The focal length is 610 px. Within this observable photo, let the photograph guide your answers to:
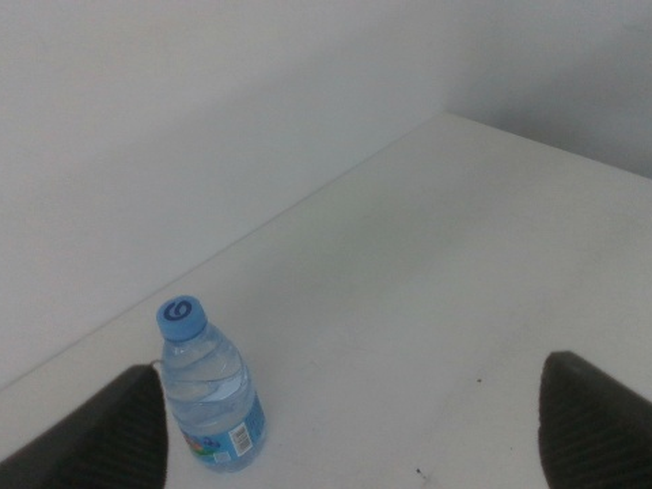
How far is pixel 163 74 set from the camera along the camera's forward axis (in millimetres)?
602

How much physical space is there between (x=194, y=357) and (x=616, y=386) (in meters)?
0.37

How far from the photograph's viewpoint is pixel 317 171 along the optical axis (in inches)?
31.54

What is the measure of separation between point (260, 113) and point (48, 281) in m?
0.29

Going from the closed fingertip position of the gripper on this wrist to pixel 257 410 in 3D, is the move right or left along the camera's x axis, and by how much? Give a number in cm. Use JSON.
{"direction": "left", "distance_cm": 6.1}

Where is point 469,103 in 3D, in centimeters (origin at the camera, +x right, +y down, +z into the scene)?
(22.2, -21.8, 95.1)

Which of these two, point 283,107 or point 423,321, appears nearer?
point 423,321

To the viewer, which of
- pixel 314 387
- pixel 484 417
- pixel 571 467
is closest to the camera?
pixel 571 467

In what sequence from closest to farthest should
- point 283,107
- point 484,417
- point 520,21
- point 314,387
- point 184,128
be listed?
1. point 484,417
2. point 314,387
3. point 184,128
4. point 283,107
5. point 520,21

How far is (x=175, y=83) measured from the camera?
0.61 meters

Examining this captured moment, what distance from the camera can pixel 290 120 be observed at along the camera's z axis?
734mm

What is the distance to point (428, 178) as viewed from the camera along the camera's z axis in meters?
0.77

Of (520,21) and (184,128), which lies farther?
(520,21)

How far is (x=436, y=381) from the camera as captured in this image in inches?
21.30

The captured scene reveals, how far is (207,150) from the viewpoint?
0.68 meters

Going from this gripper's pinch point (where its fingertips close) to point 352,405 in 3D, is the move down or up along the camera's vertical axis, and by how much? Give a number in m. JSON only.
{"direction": "down", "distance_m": 0.110}

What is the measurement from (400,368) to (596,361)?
6.66 inches

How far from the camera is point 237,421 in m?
0.47

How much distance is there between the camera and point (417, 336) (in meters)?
0.58

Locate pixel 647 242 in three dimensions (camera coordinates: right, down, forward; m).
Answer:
(0.324, -0.002, 0.619)

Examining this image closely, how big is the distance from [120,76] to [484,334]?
41.3 centimetres

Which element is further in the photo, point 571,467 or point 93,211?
point 93,211

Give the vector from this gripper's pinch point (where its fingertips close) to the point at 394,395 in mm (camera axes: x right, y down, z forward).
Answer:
(54, 102, 419)

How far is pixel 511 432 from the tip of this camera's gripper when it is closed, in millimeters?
417

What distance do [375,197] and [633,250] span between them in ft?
0.96

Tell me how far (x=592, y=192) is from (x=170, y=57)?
1.552 feet

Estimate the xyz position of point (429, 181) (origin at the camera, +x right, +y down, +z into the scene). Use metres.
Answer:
(0.129, -0.078, 0.761)
